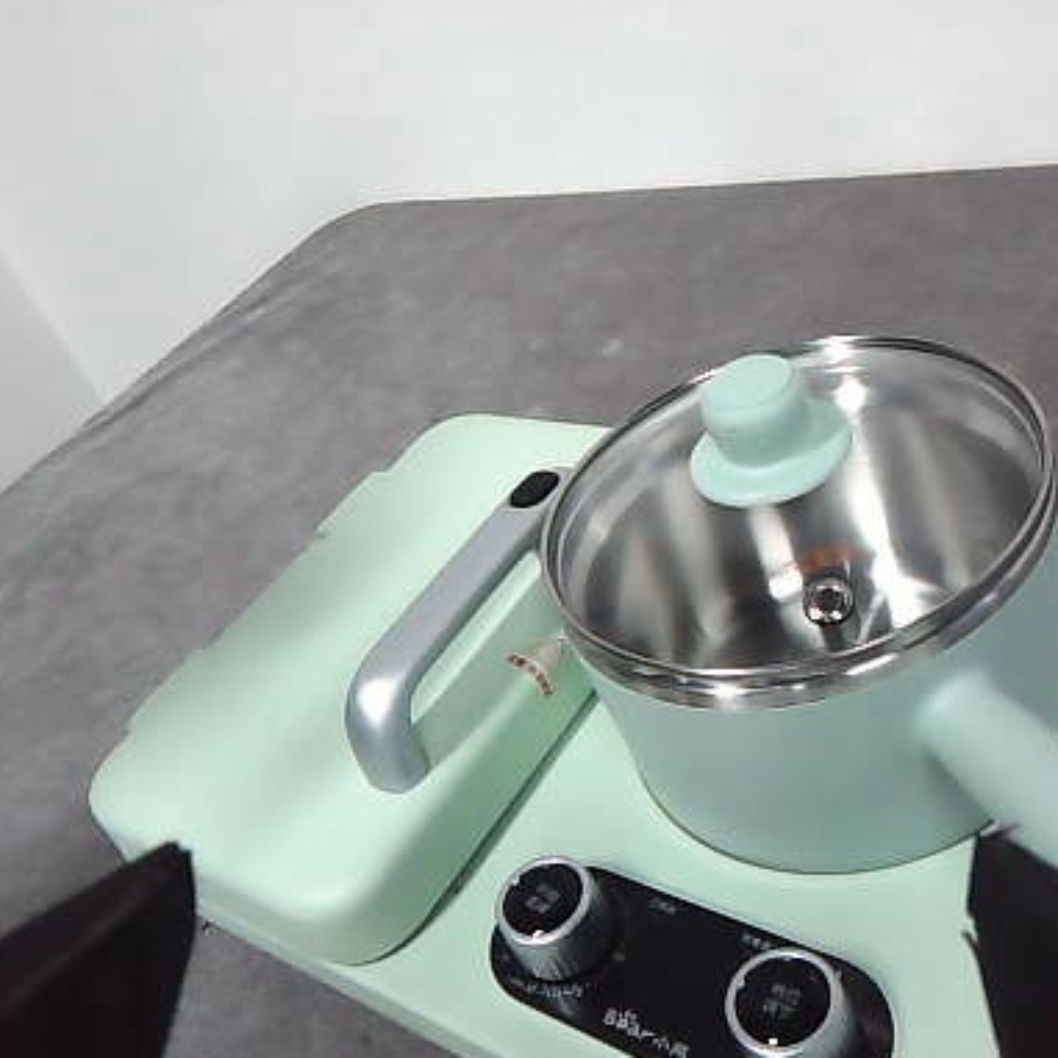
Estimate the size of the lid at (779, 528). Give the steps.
True span ~ 15.3 cm
Edges: (566, 616), (1042, 422)
Apparent span = sqrt((1042 - 566)**2 + (616 - 422)**2) = 514 px
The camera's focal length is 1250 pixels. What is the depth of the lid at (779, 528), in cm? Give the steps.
Distance = focal length * true span / apparent span = 1250 * 15.3 / 514 = 37.2 cm
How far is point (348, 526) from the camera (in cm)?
56.6
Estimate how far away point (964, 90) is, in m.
0.771
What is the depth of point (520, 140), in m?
0.984
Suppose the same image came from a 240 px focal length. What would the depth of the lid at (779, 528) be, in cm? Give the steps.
Distance = focal length * true span / apparent span = 240 * 15.3 / 514 = 7.1 cm
